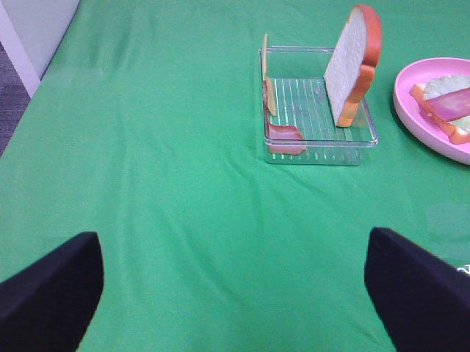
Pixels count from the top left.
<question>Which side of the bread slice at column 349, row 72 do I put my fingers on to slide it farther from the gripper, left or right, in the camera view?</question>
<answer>Left.</answer>
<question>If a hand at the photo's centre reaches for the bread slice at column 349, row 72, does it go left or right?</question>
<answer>Right.</answer>
